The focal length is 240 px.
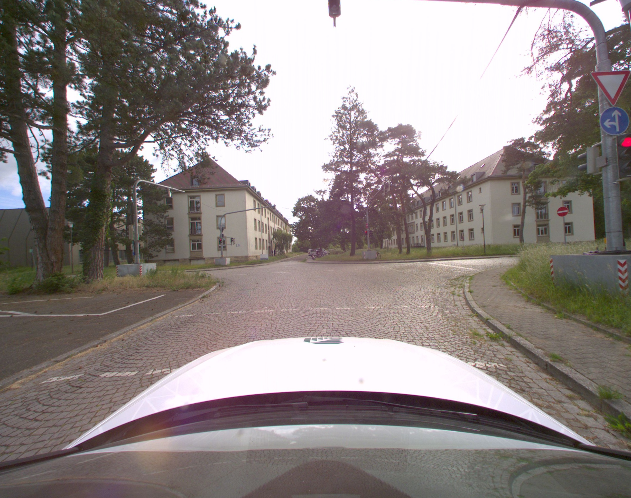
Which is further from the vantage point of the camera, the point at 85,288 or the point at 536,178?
the point at 536,178

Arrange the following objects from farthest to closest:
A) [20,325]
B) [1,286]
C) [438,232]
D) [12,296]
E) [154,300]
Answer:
[438,232], [1,286], [12,296], [154,300], [20,325]

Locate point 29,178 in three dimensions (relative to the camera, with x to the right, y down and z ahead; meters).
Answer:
(-12.25, -2.88, 9.95)

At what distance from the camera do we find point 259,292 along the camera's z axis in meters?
8.99

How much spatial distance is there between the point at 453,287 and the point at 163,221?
4225cm

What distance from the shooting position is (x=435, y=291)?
803 cm

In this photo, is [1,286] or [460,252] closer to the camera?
[1,286]

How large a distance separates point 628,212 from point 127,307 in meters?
26.5

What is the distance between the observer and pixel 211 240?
1495 inches

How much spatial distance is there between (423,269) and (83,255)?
61.0 ft

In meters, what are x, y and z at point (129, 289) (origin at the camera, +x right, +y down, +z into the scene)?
(-8.13, 1.78, 10.06)

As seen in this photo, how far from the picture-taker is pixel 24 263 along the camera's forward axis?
123 feet

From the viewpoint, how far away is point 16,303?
8.07m

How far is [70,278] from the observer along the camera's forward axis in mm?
10783

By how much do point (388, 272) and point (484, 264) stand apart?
8197 millimetres

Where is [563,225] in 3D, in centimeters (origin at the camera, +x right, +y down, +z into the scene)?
(3982, -362, 3855)

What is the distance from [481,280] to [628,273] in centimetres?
524

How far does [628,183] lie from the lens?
47.4 ft

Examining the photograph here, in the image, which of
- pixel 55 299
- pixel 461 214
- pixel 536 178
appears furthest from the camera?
pixel 461 214

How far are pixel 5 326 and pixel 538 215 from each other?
54559 mm

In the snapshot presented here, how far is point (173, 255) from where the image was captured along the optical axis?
3793cm

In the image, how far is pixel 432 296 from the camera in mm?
7208

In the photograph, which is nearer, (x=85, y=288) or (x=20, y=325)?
(x=20, y=325)
